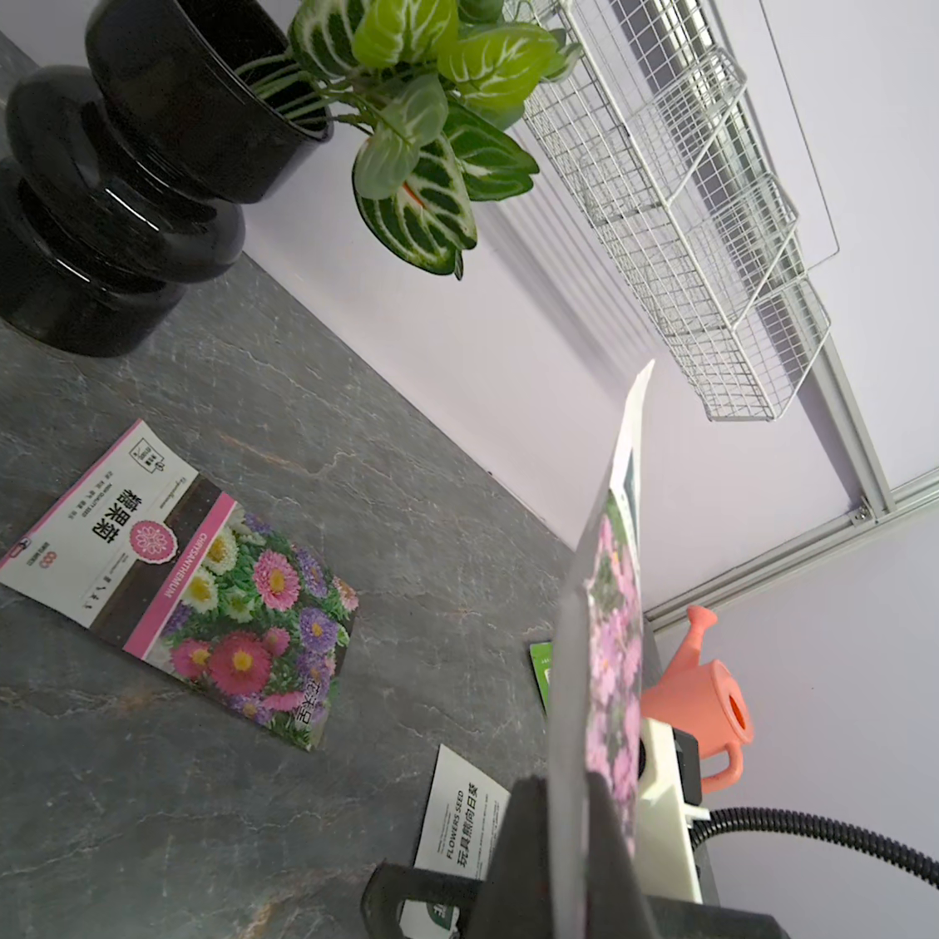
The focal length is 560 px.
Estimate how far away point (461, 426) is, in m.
0.66
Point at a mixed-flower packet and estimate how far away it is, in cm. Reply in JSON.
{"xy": [143, 555], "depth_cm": 29.2}
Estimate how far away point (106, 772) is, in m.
0.24
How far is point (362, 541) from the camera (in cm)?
43.7
